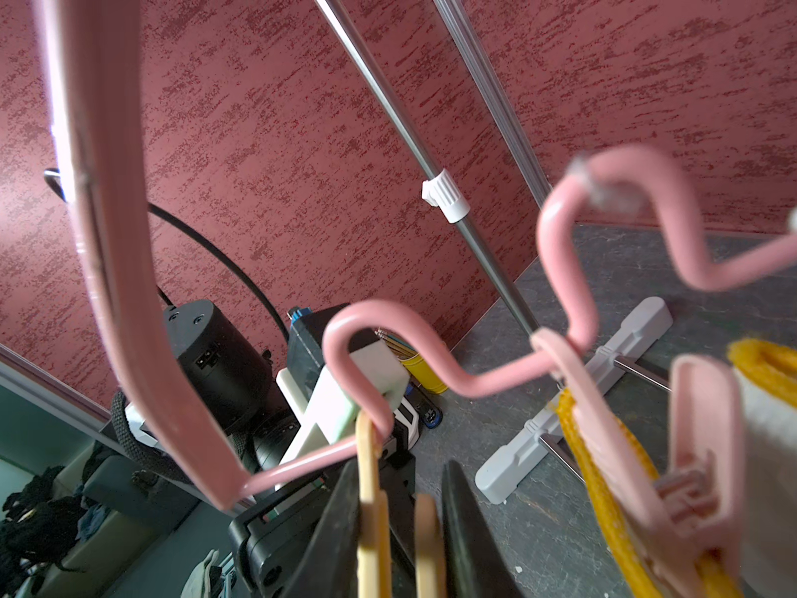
**Question:** Determine the lateral and vertical displacement of the end effector required to align it with the white plastic clip at column 442, row 194 in the gripper's frame. A rough figure will do. Say it as you would aloud.
**Answer:** Thirty-seven millimetres right; fourteen millimetres up.

**Question:** How far must the jaws travel forward to reach the level of the white plastic clip at column 442, row 194? A rough figure will do. Say it as you would aloud.
**Answer:** Three hundred nine millimetres.

